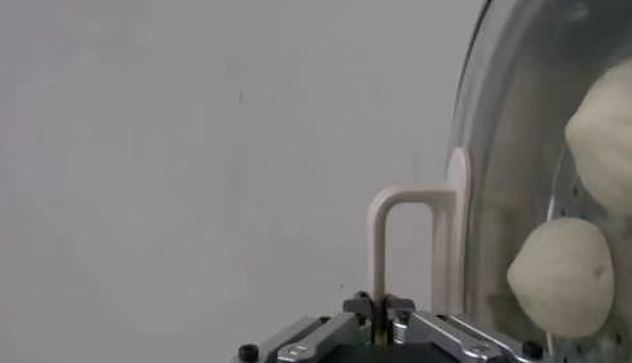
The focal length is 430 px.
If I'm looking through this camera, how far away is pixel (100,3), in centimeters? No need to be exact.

56 centimeters

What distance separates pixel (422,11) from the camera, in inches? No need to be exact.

20 inches

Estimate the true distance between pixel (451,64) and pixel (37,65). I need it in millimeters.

509 millimeters

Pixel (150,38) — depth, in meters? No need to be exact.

0.55 meters

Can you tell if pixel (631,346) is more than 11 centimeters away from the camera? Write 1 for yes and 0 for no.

1

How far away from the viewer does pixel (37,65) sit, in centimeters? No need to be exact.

56 centimeters

